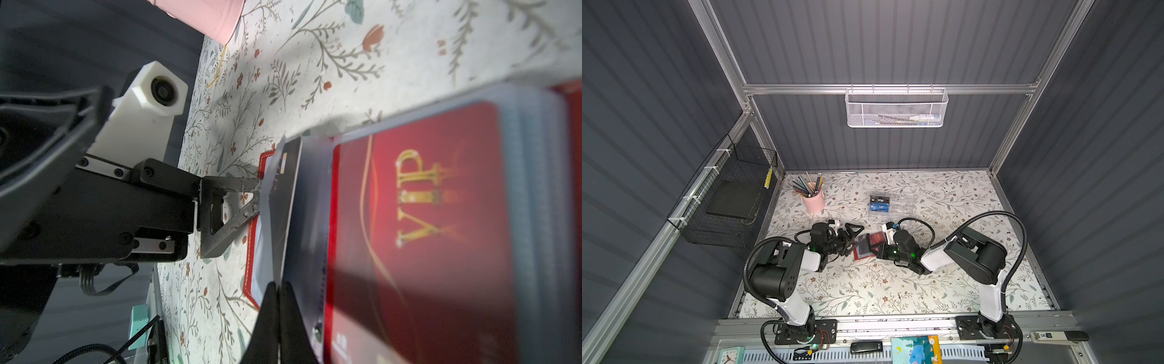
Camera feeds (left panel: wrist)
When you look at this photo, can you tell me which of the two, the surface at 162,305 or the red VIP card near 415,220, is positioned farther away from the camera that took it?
The surface at 162,305 is further away.
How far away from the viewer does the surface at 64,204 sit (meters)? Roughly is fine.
0.11 meters from the camera.
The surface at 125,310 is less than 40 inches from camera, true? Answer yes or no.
Yes
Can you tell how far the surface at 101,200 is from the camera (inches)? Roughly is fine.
It's roughly 5 inches from the lens.
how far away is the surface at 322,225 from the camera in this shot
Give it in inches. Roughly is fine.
I'd say 4 inches.
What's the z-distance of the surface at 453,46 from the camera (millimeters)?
Somewhere near 73 millimeters.
